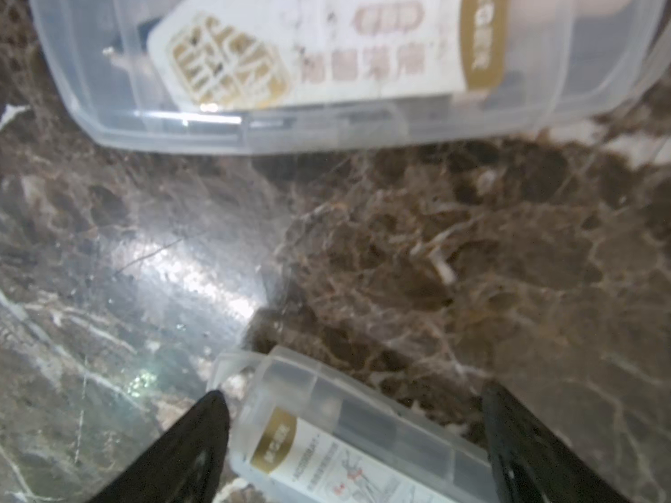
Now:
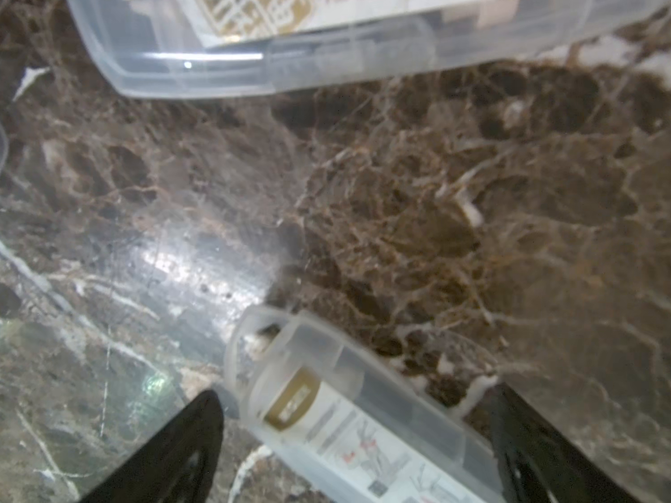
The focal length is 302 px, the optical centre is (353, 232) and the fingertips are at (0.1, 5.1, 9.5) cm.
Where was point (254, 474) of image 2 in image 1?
out of view
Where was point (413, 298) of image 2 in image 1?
[387, 347]
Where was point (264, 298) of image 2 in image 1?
[241, 340]
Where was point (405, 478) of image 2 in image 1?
out of view
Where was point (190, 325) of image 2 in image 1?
[167, 360]
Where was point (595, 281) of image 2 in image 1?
[562, 341]
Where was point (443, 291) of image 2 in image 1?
[416, 342]
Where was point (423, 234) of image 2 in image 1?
[397, 288]
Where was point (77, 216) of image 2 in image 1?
[55, 249]
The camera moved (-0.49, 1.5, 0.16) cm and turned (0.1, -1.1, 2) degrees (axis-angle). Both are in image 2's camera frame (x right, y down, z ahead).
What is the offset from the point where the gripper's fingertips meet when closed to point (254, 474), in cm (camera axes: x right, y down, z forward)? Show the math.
In image 1: out of view, so can't triangulate
Depth ≈ 12.7 cm
Right of the camera ≈ -4.2 cm
Down from the camera ≈ 9.5 cm
Offset = (right, down, depth) − fingertips = (-4.2, 9.5, 12.7) − (0.1, 5.1, 9.5) = (-4.3, 4.4, 3.2) cm
If I closed now, would that point be between the fingertips? no
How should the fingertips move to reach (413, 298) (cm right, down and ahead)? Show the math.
In image 1: (387, 347)
Lens distortion: small
With the camera's turn undone = (387, 347) rotated by (-0.1, 1.1, -2) degrees = (397, 347)
Shift in y = 347 − 298 = 49 px
Pixels from centre = 347 − 232 = 115 px
Depth = (focal length × move down − pixels from centre × move ahead) ÷ shift = (302 × 1.5 − 115 × 0.16) ÷ 49 = (453 − 18.4) ÷ 49 = 434.6 ÷ 49 = 8.9 cm
Right of the camera = (x − centre x) × depth ÷ focal length = (413 − 353) × 8.9 ÷ 302 = 1.8 cm
Down from the camera = (y − centre y) × depth ÷ focal length = (298 − 232) × 8.9 ÷ 302 = 1.9 cm
Offset = (right, down, depth) − fingertips = (1.8, 1.9, 8.9) − (0.1, 5.1, 9.5) = (1.7, -3.2, -0.6) cm
If I closed now, would that point be between the fingertips? no
